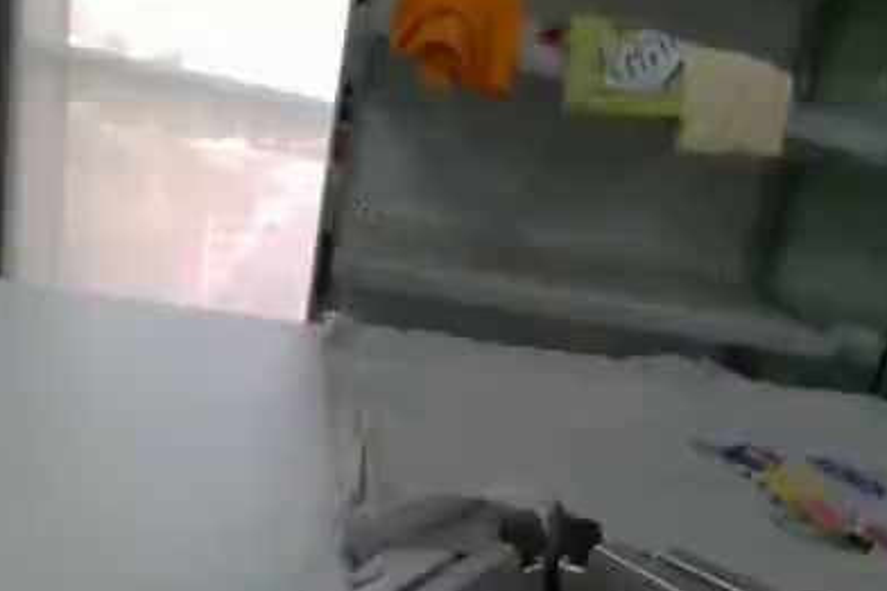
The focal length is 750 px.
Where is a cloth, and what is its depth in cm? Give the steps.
Location: (460, 12)
Endpoints: (395, 23), (518, 40)
Size in pixels = sqrt((518 - 395)^2 + (40 - 23)^2) = 124 px
Physical size: about 17.7 cm
Distance from the camera = focal length * physical size / size in pixels = 750 * 17.7 / 124 = 107.1 cm
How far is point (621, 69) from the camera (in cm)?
112.1
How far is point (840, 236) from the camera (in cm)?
140.5
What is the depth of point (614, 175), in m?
1.55
